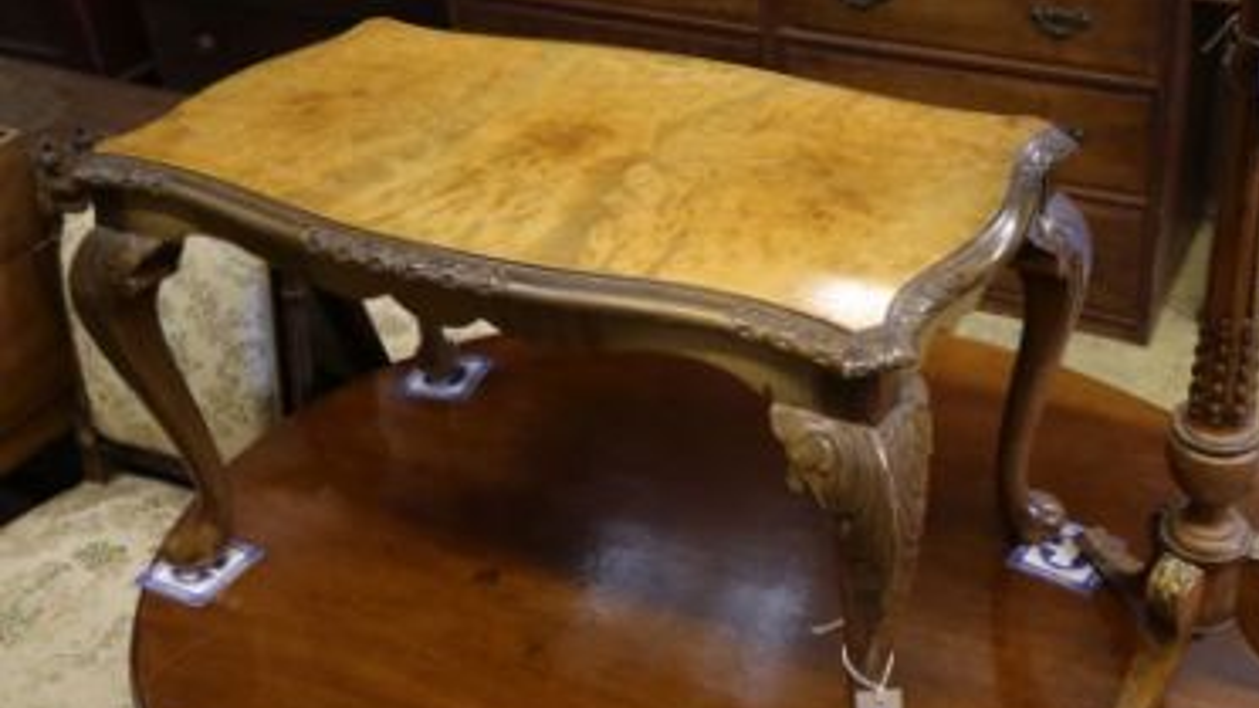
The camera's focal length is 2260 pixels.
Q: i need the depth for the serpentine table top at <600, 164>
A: 1.79 meters.
